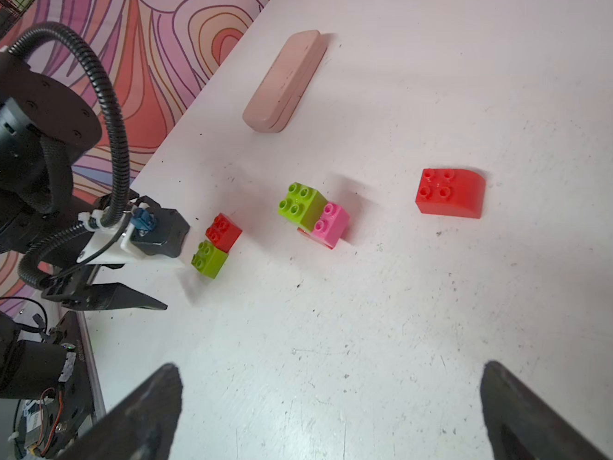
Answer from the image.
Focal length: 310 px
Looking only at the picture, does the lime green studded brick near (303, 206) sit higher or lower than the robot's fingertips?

higher

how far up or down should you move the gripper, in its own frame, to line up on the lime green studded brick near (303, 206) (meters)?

down: 0.034

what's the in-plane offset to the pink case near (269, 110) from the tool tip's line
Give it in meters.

left: 0.093, up: 0.003

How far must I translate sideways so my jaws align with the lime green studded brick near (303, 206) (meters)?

left: 0.028

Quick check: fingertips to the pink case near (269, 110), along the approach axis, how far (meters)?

0.377

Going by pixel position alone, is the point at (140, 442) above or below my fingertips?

below

